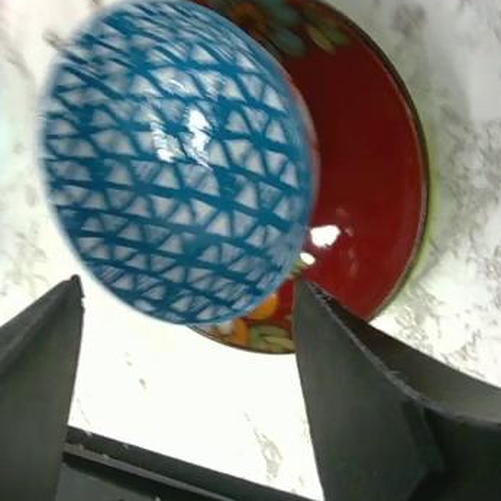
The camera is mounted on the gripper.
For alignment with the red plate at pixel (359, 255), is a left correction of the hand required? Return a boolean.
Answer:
False
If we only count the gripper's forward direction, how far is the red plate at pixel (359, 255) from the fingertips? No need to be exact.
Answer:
Around 5 cm.
